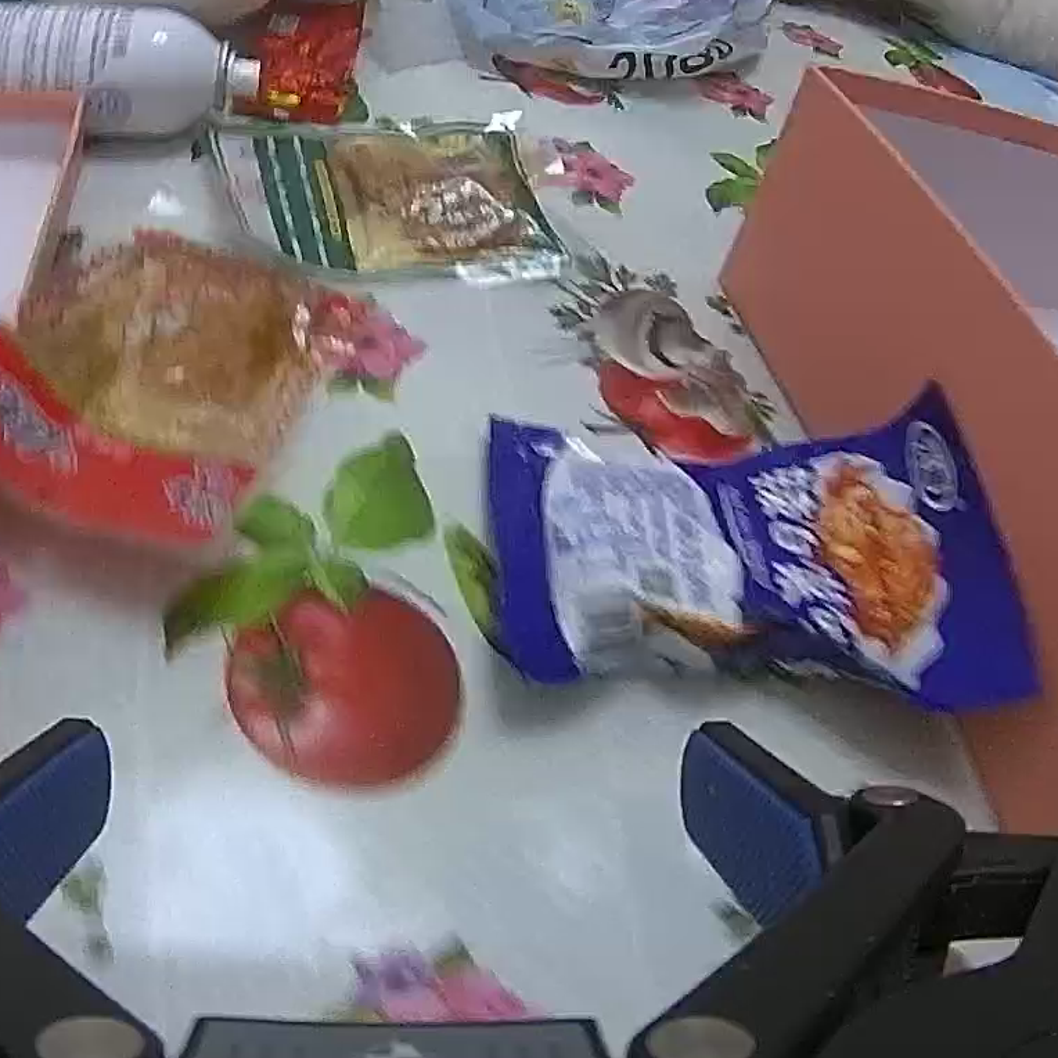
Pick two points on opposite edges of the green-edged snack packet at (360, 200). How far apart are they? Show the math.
Real size ≈ 13.4 cm
Edges: (232, 200), (536, 202)
Apparent size = √((536 - 232)² + (202 - 200)²) = 304 px
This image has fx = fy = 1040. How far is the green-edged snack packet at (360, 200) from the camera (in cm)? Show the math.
Depth = focal length · real size / apparent size = 1040 · 13.4 / 304 = 45.8 cm
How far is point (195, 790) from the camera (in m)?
0.27
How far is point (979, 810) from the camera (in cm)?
29.9
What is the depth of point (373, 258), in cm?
42.4
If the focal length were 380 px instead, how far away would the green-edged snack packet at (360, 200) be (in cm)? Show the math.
Depth = focal length · real size / apparent size = 380 · 13.4 / 304 = 16.8 cm
